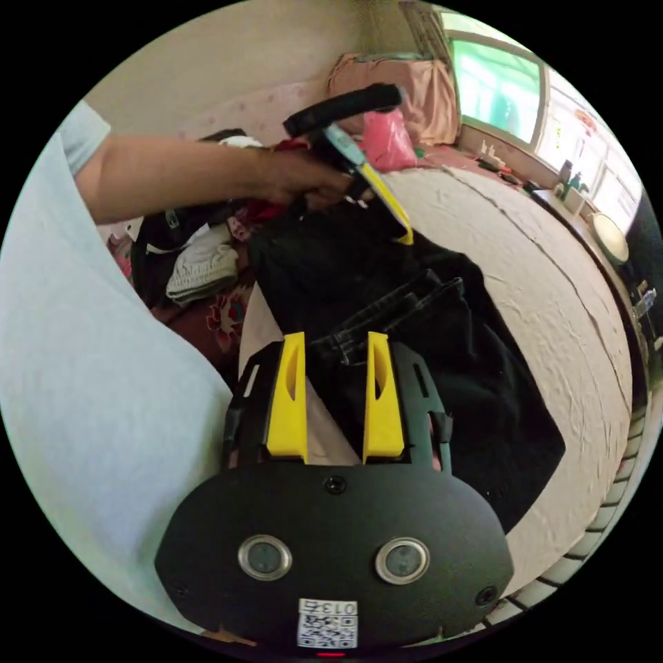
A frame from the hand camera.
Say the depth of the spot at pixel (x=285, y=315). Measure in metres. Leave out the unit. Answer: 0.285
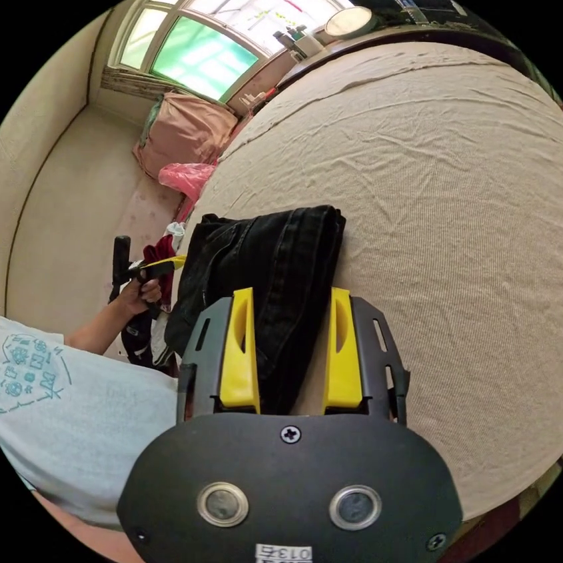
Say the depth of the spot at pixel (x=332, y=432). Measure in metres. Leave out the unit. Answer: 0.042
